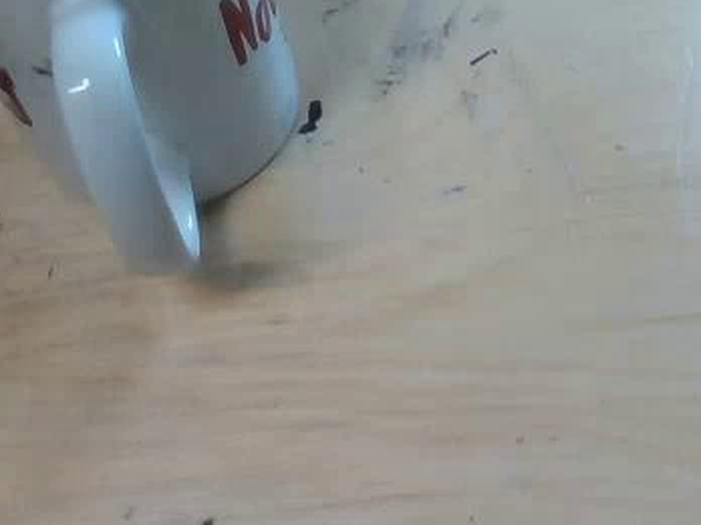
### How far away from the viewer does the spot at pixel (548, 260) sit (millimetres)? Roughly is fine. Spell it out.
three hundred thirty-four millimetres

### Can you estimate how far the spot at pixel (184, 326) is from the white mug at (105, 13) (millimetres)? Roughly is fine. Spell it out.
eighty-nine millimetres

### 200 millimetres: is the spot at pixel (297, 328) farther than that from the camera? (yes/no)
yes

